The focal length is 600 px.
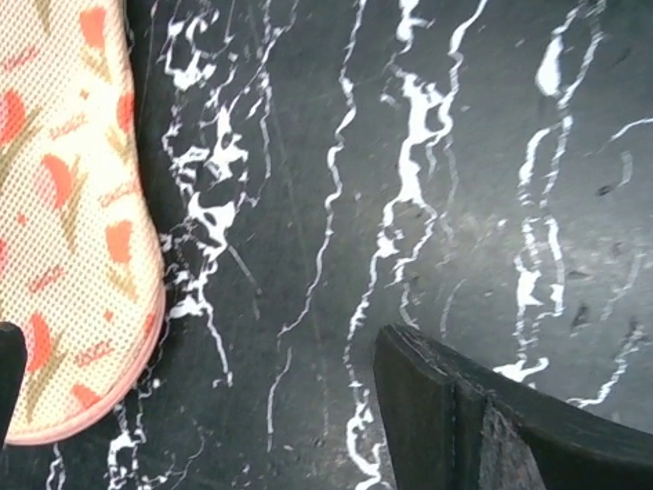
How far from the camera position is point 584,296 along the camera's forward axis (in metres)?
0.28

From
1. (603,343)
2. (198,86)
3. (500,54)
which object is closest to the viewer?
(603,343)

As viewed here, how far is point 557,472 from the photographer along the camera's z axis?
0.07 m

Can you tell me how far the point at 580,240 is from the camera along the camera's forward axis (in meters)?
0.28

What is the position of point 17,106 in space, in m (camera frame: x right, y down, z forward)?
(-0.161, -0.073, 0.293)

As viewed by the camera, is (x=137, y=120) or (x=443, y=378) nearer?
(x=443, y=378)

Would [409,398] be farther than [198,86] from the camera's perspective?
No

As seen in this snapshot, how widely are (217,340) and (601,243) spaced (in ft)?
0.60

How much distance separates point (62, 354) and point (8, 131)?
0.393 ft

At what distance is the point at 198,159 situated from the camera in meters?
0.32

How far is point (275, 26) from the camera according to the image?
1.050 feet

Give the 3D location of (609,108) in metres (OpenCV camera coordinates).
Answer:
(0.122, -0.060, 0.286)

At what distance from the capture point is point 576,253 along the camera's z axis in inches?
11.13

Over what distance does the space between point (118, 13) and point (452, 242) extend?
204 millimetres

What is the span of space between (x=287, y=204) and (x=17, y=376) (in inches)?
7.58

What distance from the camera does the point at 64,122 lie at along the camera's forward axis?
294mm

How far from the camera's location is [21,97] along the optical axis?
0.964ft

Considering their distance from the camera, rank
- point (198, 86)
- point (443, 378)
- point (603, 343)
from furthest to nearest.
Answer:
point (198, 86) > point (603, 343) > point (443, 378)

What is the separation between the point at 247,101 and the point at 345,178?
6.8 centimetres

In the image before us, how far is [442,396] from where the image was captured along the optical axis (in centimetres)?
10.9

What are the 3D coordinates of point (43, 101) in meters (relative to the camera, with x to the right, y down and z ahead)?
(-0.147, -0.075, 0.295)

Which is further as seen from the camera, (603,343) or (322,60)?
(322,60)

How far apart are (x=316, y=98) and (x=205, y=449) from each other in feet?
0.63
